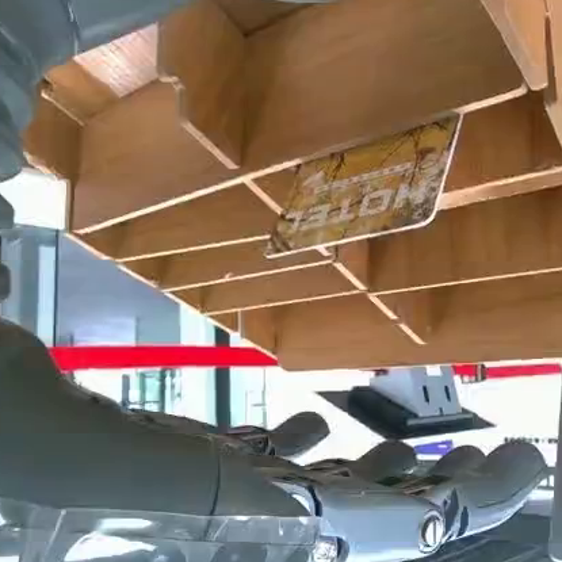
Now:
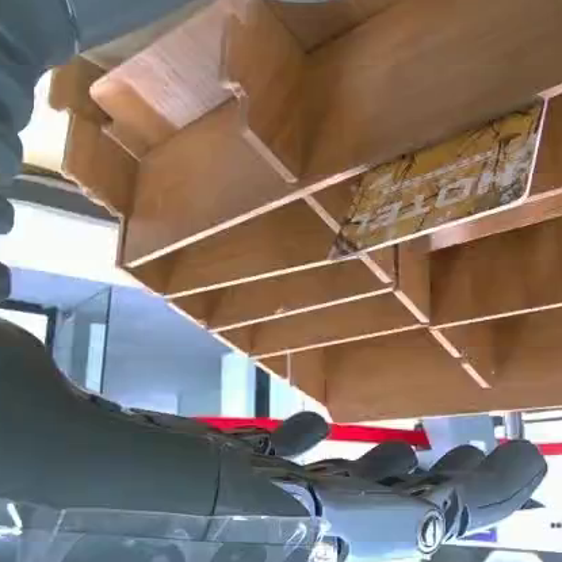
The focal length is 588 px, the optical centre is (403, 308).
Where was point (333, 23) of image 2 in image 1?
[272, 9]
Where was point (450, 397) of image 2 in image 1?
[390, 351]
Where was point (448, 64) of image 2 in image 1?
[376, 67]
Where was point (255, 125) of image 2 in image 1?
[195, 114]
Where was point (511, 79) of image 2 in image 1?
[430, 91]
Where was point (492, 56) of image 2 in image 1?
[415, 65]
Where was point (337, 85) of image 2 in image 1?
[274, 74]
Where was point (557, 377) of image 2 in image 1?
[485, 336]
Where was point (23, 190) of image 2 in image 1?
out of view
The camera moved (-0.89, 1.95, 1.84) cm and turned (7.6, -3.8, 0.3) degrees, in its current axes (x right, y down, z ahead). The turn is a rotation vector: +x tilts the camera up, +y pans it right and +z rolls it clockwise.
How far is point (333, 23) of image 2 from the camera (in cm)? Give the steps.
Same point in image 1: (272, 9)
Lens distortion: small
With the camera's turn undone = (272, 9) rotated by (-7.6, 3.8, -0.3) degrees = (317, 105)
Parallax in y = 105 − 23 = 82 px
Pixels from centre = 105 − 308 = -203 px
Depth = (focal length × move down − pixels from centre × move ahead) / parallax = (588 × 1.95 − (-203) × 1.84) / 82 = (1146.6 − (-373.52)) / 82 = 1520.12 / 82 = 18.5 cm
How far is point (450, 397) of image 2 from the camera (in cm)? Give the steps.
Same point in image 1: (390, 351)
Lens distortion: small
With the camera's turn undone = (390, 351) rotated by (-7.6, 3.8, -0.3) degrees = (430, 431)
Parallax in y = 431 − 397 = 34 px
Pixels from centre = 431 − 308 = 123 px
Depth = (focal length × move down − pixels from centre × move ahead) / parallax = (588 × 1.95 − 123 × 1.84) / 34 = (1146.6 − 226.32) / 34 = 920.28 / 34 = 27.1 cm
